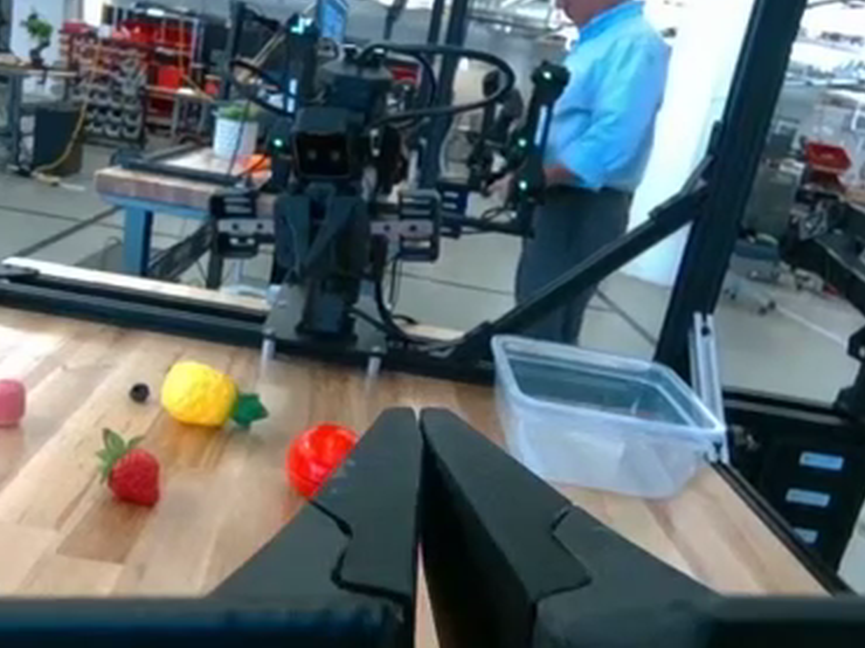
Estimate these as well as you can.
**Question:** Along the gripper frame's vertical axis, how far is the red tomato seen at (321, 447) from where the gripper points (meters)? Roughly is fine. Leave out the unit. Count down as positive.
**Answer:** 0.20

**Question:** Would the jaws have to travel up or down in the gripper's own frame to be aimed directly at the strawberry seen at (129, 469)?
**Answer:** down

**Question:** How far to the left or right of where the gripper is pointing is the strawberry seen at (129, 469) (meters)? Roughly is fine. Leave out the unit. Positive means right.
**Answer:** -0.15

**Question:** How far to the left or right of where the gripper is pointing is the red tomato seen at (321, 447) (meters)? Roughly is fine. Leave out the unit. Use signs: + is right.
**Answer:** -0.04

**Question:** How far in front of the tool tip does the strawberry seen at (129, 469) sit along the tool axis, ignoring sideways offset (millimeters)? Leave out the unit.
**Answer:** 310

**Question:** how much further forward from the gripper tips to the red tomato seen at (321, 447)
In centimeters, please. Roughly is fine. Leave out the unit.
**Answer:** 34

